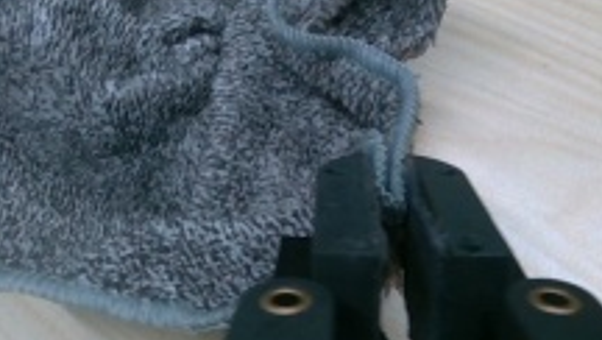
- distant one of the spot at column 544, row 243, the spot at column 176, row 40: The spot at column 176, row 40
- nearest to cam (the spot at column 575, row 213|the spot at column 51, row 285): The spot at column 51, row 285
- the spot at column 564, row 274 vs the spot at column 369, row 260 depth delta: 88 millimetres
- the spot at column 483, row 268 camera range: 75 millimetres
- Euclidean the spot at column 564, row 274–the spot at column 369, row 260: 110 millimetres
